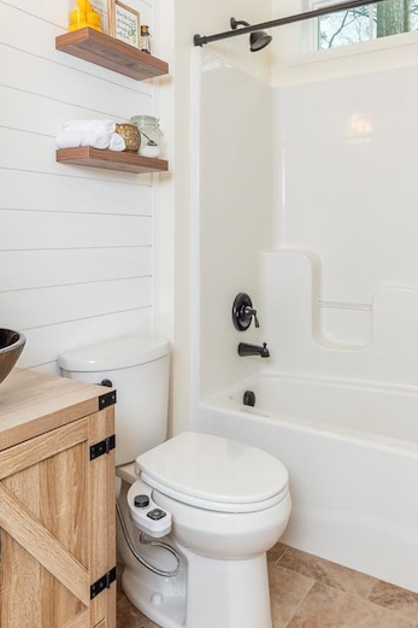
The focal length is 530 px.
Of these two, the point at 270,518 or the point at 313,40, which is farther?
the point at 313,40

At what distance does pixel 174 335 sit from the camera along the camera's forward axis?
7.09 ft

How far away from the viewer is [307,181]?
2783mm

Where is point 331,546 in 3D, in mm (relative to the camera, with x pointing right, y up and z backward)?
(437, -819, -2079)

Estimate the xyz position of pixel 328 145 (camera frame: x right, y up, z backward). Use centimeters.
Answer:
(62, 90, -270)

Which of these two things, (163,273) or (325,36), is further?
(325,36)

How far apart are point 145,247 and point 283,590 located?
129cm

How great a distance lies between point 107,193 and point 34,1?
0.67 m

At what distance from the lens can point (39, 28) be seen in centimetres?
150

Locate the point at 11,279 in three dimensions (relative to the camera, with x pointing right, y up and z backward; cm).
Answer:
(-59, 11, -152)

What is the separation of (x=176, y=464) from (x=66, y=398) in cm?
60

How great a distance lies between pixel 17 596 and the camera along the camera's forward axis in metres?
1.05

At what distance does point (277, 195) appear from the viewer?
2.88m

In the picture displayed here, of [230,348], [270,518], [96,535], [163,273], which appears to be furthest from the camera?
[230,348]

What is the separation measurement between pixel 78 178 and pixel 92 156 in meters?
0.17

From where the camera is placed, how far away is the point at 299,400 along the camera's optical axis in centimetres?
276

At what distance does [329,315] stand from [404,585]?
4.07ft

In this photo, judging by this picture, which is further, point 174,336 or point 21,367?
point 174,336

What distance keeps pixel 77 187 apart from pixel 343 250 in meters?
1.53

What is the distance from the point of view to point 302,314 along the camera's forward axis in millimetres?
2752

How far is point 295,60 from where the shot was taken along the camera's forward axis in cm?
273

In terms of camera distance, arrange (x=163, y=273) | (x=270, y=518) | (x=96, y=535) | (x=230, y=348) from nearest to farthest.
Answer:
(x=96, y=535) < (x=270, y=518) < (x=163, y=273) < (x=230, y=348)

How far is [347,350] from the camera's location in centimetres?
272
